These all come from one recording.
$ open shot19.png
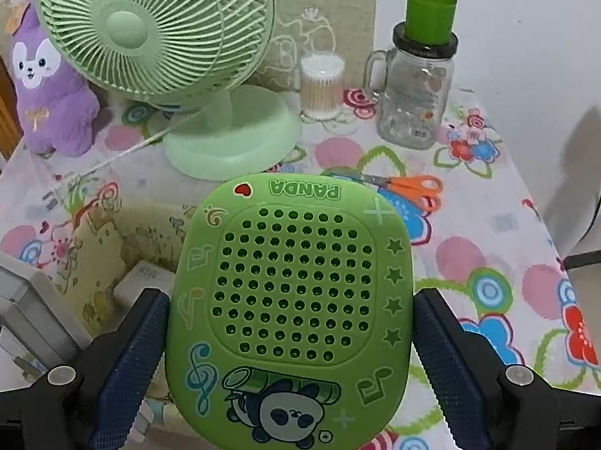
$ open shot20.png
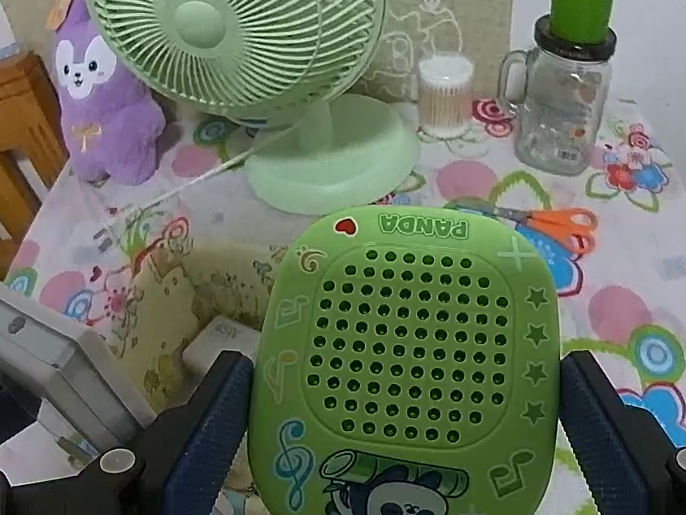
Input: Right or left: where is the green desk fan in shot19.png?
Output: left
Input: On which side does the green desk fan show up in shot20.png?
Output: left
